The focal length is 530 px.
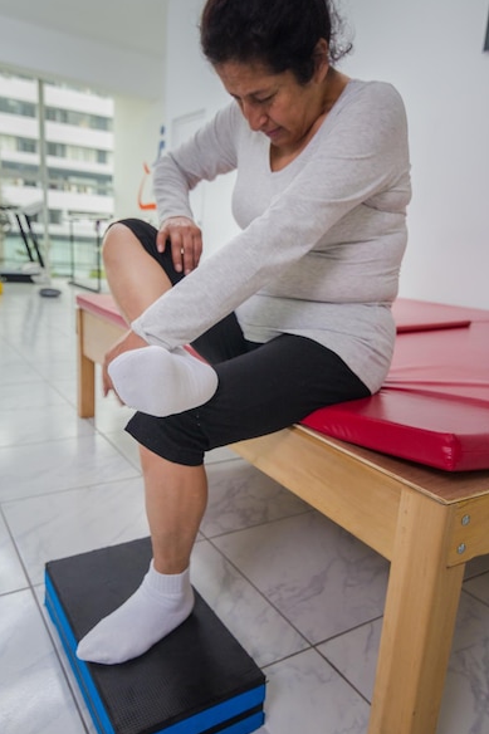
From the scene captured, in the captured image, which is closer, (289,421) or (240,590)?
(289,421)

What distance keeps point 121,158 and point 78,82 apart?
1.40m

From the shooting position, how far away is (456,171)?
2490mm

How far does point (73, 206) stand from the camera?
23.2 feet

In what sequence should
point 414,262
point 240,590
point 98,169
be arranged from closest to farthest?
point 240,590 → point 414,262 → point 98,169

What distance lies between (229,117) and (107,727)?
3.70 ft

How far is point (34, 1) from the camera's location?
5.16 meters

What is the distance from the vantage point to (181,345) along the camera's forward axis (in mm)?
717

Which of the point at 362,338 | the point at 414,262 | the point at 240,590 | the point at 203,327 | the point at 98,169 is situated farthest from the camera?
the point at 98,169

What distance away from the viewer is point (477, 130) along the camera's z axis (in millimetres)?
2396

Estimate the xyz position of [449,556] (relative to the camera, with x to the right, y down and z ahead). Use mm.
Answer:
(233, 215, 602)

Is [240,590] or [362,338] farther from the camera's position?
[240,590]

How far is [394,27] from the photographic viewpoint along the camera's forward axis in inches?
109

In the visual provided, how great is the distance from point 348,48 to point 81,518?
3.95 feet

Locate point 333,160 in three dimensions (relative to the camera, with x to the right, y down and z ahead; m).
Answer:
(0.13, -0.29, 0.75)

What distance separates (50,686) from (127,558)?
28 cm

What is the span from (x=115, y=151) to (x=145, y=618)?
7.76 metres

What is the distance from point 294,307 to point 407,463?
35 centimetres

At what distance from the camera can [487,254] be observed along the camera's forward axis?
238cm

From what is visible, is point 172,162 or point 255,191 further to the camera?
point 172,162

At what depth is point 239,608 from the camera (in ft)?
3.50

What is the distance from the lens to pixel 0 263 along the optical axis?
6.68 m

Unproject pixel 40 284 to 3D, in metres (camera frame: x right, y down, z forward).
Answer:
(-2.38, -0.96, 6.14)
